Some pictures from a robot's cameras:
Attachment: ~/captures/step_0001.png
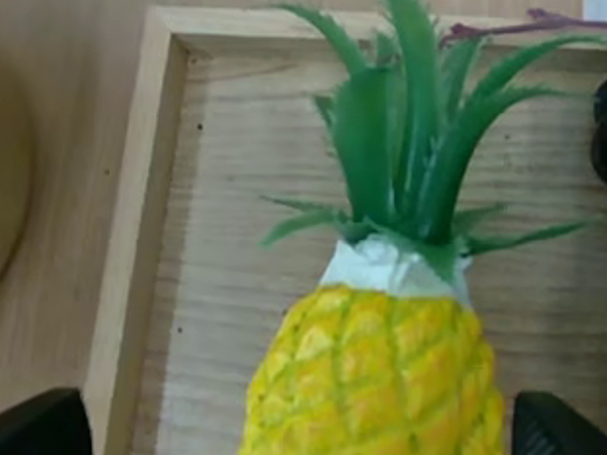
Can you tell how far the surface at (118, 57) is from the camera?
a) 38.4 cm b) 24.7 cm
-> b
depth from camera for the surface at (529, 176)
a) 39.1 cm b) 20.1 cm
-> b
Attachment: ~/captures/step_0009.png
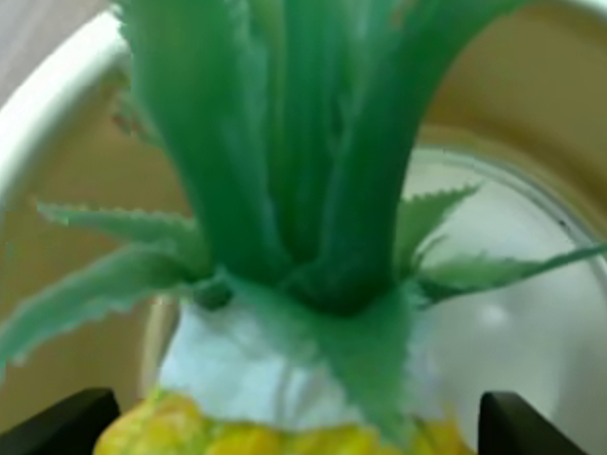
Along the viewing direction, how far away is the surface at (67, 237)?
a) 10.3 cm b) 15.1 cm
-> b
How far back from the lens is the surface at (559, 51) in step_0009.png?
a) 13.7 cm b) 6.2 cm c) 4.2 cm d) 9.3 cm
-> a
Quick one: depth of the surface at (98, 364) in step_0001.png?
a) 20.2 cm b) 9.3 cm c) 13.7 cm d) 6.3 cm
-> a
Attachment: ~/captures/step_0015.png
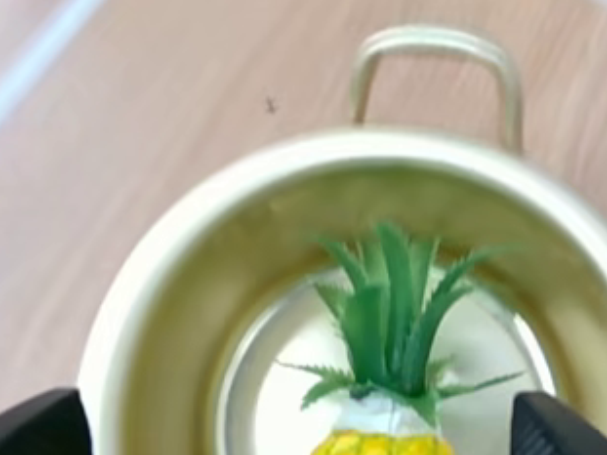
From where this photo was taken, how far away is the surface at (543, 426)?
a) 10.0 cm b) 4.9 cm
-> a
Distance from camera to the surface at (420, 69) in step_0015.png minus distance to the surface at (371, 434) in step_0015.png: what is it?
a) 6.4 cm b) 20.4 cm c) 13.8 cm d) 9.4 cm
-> d
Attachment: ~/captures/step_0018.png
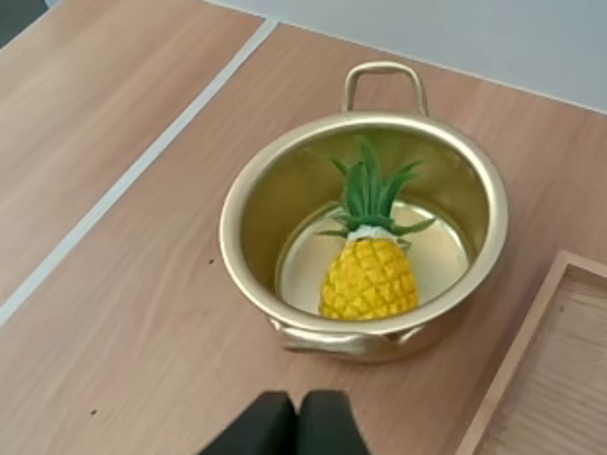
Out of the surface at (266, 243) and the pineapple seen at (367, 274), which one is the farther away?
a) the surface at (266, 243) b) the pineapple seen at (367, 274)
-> a
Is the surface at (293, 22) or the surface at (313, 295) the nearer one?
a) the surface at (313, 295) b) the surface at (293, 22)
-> a
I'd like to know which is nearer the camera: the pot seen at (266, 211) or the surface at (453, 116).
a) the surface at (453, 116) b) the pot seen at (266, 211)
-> b
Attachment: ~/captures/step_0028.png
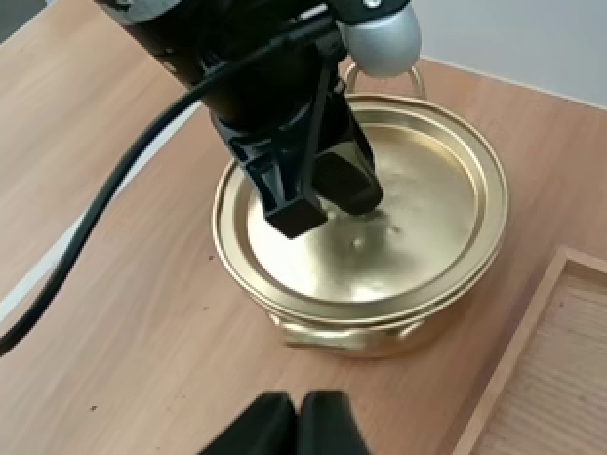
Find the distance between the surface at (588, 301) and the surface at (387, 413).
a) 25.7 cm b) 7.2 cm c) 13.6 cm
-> c
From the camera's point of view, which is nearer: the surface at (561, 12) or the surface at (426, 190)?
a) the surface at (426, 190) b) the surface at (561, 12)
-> a
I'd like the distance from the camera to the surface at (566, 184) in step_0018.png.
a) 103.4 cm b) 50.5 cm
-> b
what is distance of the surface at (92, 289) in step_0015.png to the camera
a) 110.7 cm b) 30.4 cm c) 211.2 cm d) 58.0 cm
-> b
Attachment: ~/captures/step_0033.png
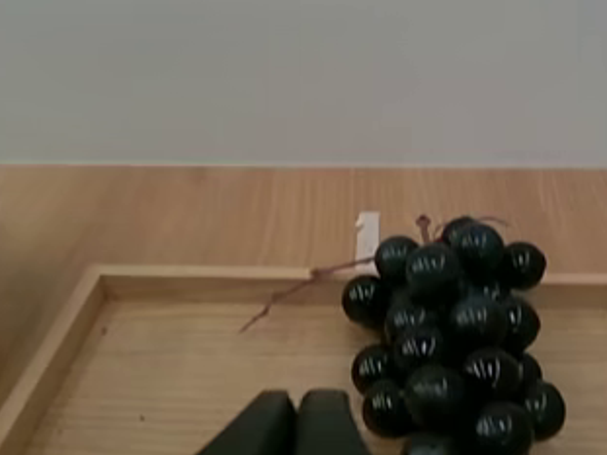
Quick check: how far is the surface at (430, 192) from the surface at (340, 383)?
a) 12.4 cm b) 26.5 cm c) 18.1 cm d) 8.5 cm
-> c
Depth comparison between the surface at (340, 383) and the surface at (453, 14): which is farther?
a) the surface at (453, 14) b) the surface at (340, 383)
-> a
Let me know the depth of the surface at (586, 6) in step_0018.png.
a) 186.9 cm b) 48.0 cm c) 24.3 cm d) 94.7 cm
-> b
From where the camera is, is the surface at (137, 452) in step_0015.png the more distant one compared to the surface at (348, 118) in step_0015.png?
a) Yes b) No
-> b
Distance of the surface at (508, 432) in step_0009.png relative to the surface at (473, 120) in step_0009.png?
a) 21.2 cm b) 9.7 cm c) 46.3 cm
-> b
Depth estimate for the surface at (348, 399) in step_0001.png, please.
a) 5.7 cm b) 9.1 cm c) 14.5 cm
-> c
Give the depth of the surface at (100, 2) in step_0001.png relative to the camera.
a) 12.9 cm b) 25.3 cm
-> b
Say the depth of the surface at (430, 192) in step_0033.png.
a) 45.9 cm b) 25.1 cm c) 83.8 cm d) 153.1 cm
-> a
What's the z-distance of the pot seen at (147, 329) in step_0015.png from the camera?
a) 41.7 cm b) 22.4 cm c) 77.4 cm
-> b
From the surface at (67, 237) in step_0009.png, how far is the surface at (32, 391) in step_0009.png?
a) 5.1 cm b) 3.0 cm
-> b
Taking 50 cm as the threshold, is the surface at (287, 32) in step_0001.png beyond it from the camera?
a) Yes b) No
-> b
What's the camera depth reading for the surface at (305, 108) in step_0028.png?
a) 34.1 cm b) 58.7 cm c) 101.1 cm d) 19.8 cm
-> a
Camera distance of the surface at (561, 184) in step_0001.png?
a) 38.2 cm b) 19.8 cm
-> b
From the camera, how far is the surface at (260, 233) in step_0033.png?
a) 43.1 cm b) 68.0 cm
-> a
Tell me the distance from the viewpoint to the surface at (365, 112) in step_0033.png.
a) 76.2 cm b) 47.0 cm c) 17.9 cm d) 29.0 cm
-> b
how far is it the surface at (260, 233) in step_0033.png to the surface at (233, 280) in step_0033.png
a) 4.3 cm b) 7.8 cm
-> b
